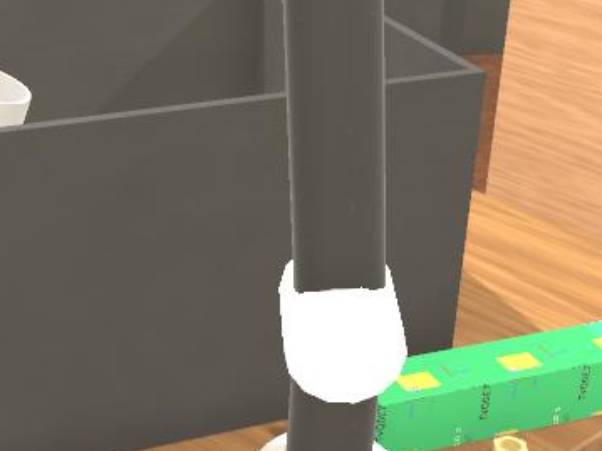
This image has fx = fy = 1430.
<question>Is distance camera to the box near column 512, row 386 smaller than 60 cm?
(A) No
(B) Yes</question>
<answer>A</answer>
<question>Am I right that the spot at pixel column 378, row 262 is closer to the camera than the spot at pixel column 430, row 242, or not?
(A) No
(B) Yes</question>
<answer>B</answer>
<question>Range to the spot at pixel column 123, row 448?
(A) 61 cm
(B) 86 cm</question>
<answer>B</answer>
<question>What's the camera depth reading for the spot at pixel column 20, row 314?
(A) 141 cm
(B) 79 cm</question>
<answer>B</answer>
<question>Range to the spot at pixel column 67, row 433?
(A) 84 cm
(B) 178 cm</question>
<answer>A</answer>
